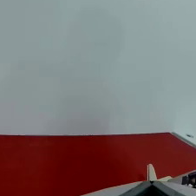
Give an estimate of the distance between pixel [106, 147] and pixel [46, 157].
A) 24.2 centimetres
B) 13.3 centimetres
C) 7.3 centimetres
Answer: A) 24.2 centimetres
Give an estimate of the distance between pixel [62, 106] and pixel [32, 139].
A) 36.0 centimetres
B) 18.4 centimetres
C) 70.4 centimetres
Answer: B) 18.4 centimetres
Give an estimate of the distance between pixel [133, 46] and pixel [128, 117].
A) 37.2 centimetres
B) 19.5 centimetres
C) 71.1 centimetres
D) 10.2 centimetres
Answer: A) 37.2 centimetres
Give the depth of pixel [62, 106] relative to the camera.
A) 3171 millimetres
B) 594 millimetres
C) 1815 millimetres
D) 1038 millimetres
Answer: B) 594 millimetres
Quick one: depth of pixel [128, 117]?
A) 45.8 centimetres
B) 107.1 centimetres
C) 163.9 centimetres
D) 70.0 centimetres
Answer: D) 70.0 centimetres
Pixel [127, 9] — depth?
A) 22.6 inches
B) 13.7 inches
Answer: A) 22.6 inches
